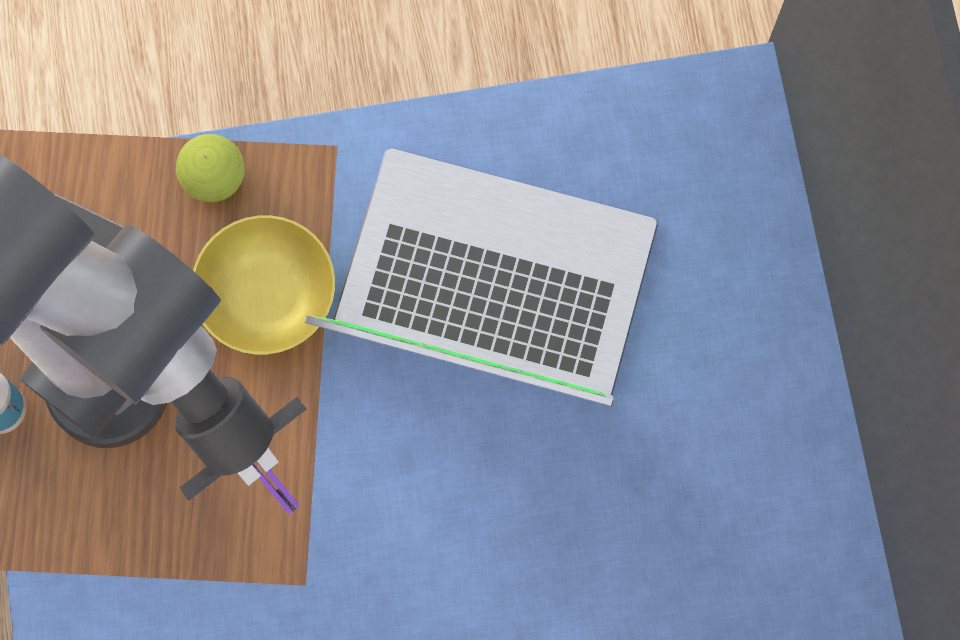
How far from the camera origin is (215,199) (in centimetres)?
215.5

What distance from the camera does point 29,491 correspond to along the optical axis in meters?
2.113

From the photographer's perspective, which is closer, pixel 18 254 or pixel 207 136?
pixel 18 254

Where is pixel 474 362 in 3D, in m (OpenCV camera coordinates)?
(-0.006, 0.043, 1.941)

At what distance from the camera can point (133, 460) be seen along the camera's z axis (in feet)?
6.961

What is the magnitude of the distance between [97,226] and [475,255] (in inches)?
16.92

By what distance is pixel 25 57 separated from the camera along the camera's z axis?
2.879 metres

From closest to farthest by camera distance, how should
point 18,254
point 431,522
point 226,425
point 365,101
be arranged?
1. point 18,254
2. point 226,425
3. point 431,522
4. point 365,101

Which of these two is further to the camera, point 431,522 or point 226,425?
point 431,522

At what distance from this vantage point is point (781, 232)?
218.6 cm

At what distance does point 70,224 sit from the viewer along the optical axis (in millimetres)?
1464

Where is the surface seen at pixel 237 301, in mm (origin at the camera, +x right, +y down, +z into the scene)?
(-273, -21, 2161)

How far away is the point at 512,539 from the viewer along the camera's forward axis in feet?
6.893

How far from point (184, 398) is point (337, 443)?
50.7 centimetres

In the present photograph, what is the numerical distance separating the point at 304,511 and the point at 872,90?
29.98 inches

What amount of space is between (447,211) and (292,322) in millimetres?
216

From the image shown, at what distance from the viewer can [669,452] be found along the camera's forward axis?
2124 millimetres
